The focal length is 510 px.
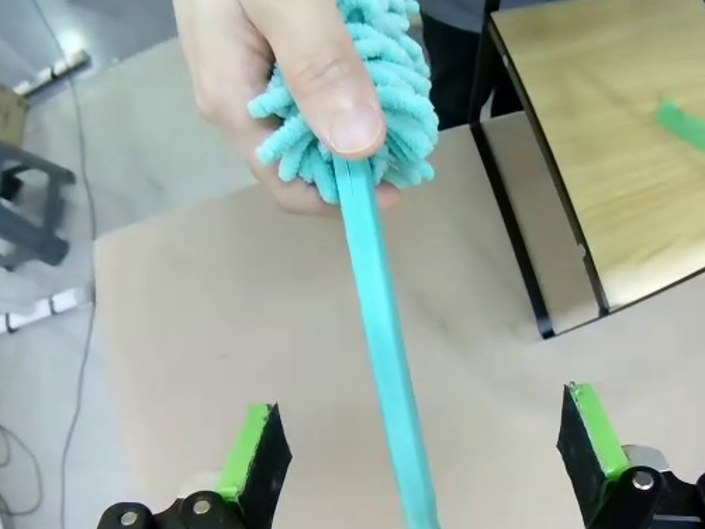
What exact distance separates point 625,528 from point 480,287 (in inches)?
13.78

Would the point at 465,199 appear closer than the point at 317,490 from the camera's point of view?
No

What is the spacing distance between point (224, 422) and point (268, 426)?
323mm

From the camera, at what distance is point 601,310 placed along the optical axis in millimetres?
252

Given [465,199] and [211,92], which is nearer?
[211,92]

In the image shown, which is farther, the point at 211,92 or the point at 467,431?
the point at 467,431

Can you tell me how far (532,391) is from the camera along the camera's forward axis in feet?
1.289

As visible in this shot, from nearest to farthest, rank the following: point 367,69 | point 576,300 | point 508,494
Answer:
point 367,69 < point 508,494 < point 576,300

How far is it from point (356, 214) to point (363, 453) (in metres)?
0.305

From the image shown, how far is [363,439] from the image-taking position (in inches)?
15.98

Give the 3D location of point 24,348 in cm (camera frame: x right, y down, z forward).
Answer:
(-110.7, 28.3, 146.5)

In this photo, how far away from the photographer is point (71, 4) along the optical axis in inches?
72.04

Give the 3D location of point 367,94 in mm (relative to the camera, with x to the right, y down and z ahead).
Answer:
(4, -46, 135)

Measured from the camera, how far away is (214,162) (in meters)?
1.526

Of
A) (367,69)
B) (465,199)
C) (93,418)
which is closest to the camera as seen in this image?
(367,69)

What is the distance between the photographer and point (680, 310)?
386 millimetres

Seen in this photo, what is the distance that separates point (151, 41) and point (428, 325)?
1731mm

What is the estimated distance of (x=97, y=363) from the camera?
1411 mm

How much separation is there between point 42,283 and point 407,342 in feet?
5.130

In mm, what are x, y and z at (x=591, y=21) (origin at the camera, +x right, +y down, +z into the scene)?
(156, -161, 285)

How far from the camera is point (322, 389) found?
420 mm

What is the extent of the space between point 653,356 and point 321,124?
0.381 m

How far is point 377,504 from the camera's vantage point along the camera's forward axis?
1.286ft
